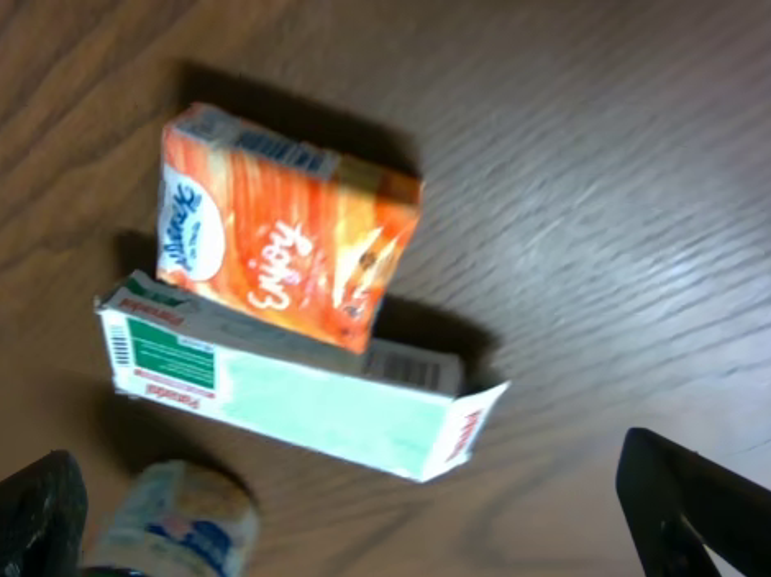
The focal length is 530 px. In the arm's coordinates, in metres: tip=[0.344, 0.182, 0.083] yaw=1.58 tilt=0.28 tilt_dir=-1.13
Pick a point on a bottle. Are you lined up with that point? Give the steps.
Bottle: at (174, 546)
Where the gripper would land: (415, 254)
Gap right in the image ~ -0.085 m
Gap up in the image ~ -0.129 m
Image right, in the arm's axes = (cos(yaw), sin(yaw)) = (cos(1.58), sin(1.58)) = (-0.009, 1.000)
Image up, in the arm's axes = (-sin(yaw), cos(yaw)) = (-1.000, -0.009)
Move = gap right * image right + gap up * image up = -0.085 * (-0.009, 1.000) + (-0.129) * (-1.000, -0.009) = (0.130, -0.084) m
Goal = tip + move = (0.344, 0.182) + (0.130, -0.084) = (0.474, 0.098) m
Distance to move = sqrt(0.130**2 + (-0.084)**2) = 0.155 m
Lined up (within 0.02 m)? 0.155 >= 0.02, so no
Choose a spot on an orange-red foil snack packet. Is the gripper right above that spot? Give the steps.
Orange-red foil snack packet: at (287, 218)
Where the gripper would land: (415, 254)
Gap right in the image ~ -0.032 m
Gap up in the image ~ 0.021 m
Image right, in the arm's axes = (cos(yaw), sin(yaw)) = (cos(1.58), sin(1.58)) = (-0.009, 1.000)
Image up, in the arm's axes = (-sin(yaw), cos(yaw)) = (-1.000, -0.009)
Move = gap right * image right + gap up * image up = -0.032 * (-0.009, 1.000) + 0.021 * (-1.000, -0.009) = (-0.021, -0.032) m
Goal = tip + move = (0.344, 0.182) + (-0.021, -0.032) = (0.323, 0.150) m
Distance to move = sqrt((-0.021)**2 + (-0.032)**2) = 0.038 m
Lined up (within 0.02 m)? 0.038 >= 0.02, so no
